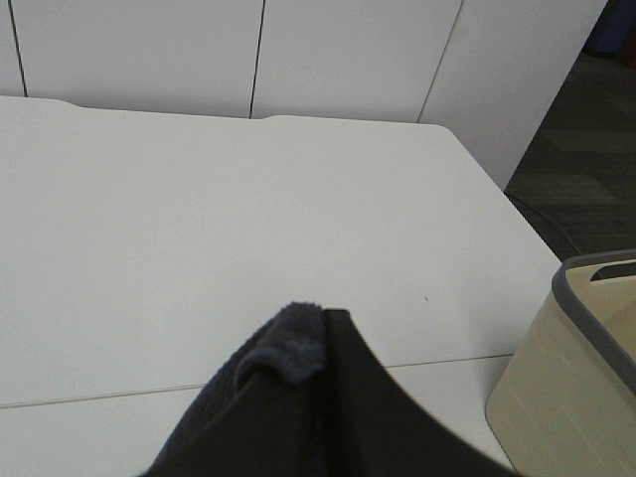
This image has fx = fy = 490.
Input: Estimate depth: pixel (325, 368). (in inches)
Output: Approximately 3.8 in.
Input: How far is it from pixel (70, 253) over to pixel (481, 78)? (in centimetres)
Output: It's about 96.7 cm.
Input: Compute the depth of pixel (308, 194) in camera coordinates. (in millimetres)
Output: Pixel (308, 194) sits about 833 mm away.
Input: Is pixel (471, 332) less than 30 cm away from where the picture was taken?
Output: No
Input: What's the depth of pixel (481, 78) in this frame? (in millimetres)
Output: The camera is 1172 mm from pixel (481, 78).
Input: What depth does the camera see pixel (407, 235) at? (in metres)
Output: Depth: 0.796 m.
